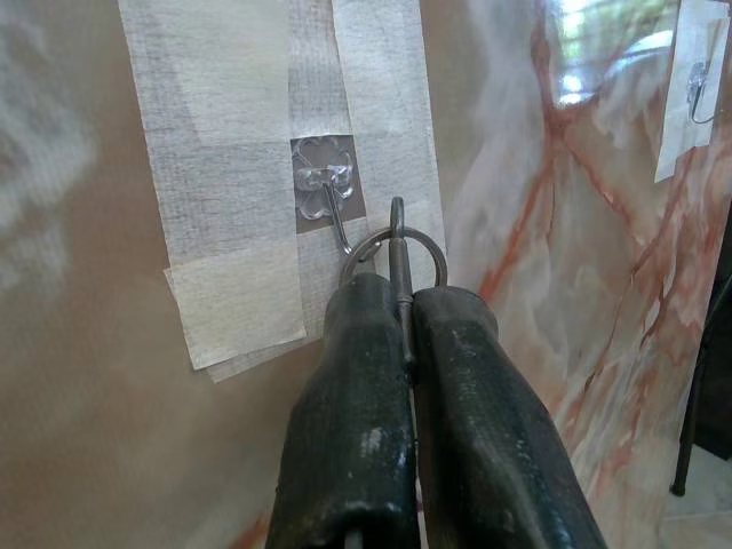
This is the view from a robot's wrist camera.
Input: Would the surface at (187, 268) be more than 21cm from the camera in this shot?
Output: No.
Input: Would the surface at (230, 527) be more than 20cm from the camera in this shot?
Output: No.
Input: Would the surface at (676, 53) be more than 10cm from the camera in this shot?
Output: Yes.
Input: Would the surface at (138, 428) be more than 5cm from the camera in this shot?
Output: Yes.
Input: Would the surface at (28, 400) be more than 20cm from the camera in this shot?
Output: No.
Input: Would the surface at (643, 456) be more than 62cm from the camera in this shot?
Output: No.
